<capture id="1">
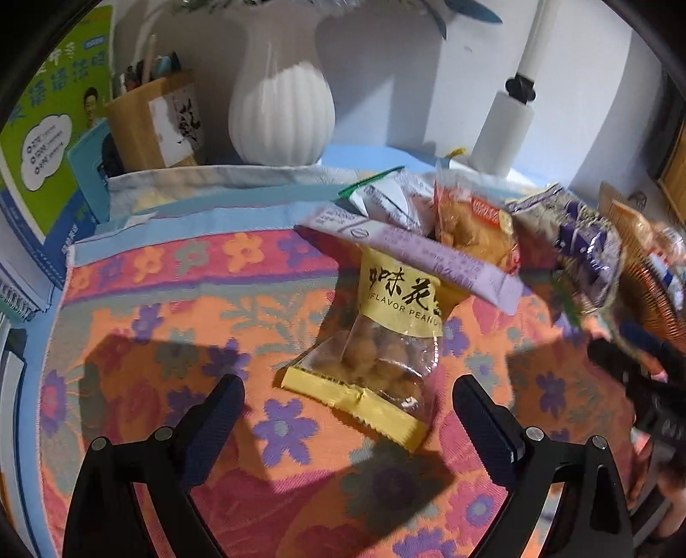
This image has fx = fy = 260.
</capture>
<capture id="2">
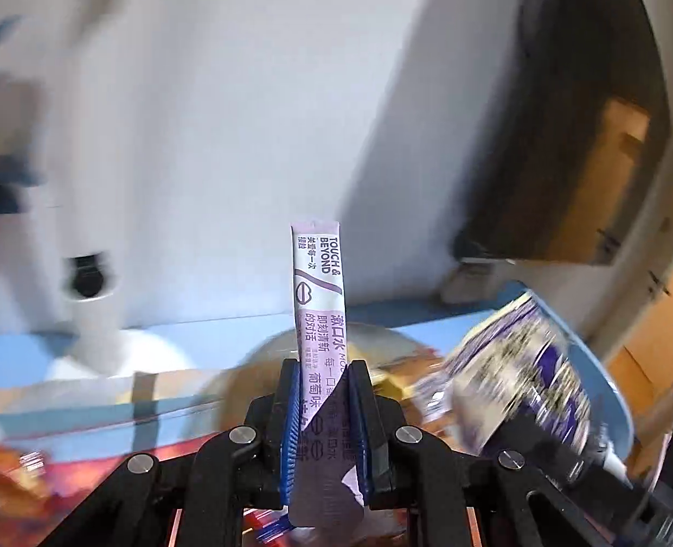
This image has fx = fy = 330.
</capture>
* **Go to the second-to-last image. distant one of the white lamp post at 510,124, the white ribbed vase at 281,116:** white lamp post
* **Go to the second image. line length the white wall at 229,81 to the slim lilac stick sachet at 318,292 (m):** 0.210
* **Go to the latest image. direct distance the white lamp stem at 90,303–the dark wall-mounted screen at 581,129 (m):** 0.578
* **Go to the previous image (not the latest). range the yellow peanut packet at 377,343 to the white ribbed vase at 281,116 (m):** 0.171
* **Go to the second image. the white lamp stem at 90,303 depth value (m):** 0.206
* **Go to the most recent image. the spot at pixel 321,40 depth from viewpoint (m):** 0.238
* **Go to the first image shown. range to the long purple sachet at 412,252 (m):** 0.123
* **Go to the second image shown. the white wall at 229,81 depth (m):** 0.228
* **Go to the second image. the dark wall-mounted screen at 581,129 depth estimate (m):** 0.326
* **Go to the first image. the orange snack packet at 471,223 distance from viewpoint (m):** 0.137
